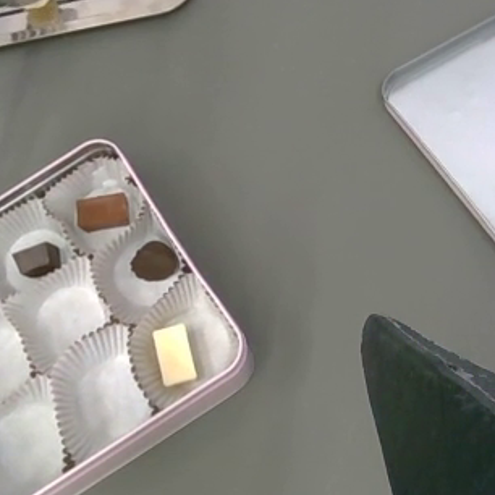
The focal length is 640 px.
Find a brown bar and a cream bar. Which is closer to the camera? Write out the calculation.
Brown bar: pixel (102, 212), depth ≈ 44.0 cm
Cream bar: pixel (175, 355), depth ≈ 39.2 cm
Comparison: 39.2 < 44.0
Answer: cream bar
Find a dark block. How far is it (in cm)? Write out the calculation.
Pixel: (38, 261)
Edges: (19, 268), (58, 253)
Size in pixels = √((58 - 19)² + (268 - 253)²) = 42 px
Physical size ≈ 2.8 cm
Distance = focal length × physical size / size in pixels = 640 × 2.8 / 42 = 42.7 cm
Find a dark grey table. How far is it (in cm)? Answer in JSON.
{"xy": [317, 42], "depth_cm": 48.5}
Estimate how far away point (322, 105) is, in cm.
46.4
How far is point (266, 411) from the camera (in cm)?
39.3
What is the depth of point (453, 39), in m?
0.458
